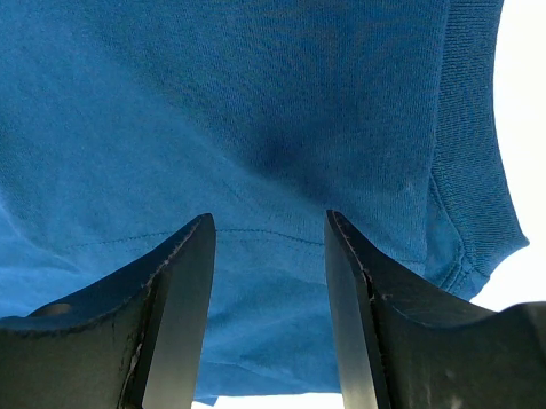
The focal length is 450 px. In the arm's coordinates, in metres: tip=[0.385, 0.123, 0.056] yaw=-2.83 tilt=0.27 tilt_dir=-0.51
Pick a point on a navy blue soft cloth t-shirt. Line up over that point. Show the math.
Navy blue soft cloth t-shirt: at (147, 57)
Spot straight below the gripper: (278, 189)
Offset right in the picture ≈ -0.036 m
Offset up in the picture ≈ 0.051 m
Picture right, in the arm's axes = (cos(yaw), sin(yaw)) = (cos(-2.83), sin(-2.83)) = (-0.952, -0.307)
Picture up, in the arm's axes = (-sin(yaw), cos(yaw)) = (0.307, -0.952)
Move = offset right × picture right + offset up × picture up = -0.036 × (-0.952, -0.307) + 0.051 × (0.307, -0.952) = (0.050, -0.037) m
Target = tip + move = (0.385, 0.123) + (0.050, -0.037) = (0.435, 0.086) m
Distance to move = √(0.050² + (-0.037)²) = 0.062 m
Lined up before moving (within 0.02 m)? 0.062 ≥ 0.02, so no
